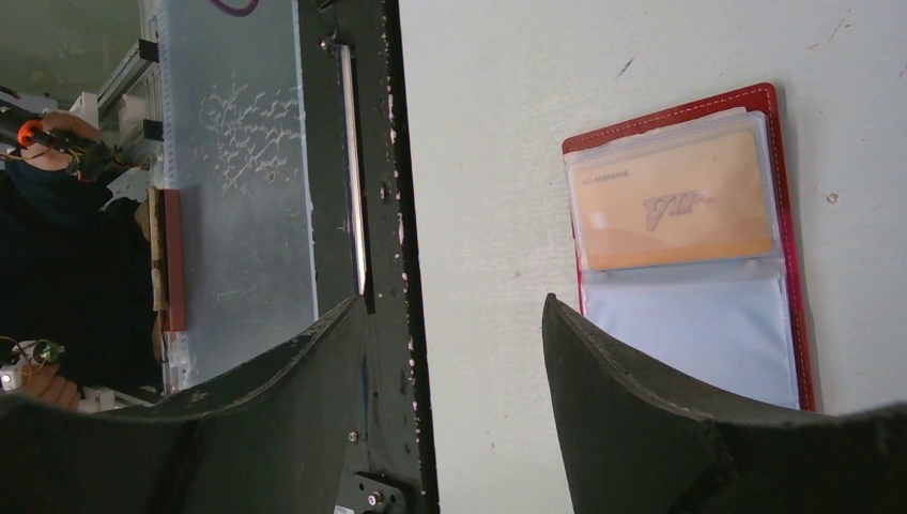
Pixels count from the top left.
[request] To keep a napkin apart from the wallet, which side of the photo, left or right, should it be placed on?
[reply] left
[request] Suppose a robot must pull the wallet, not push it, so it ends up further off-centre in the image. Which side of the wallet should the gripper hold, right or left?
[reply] right
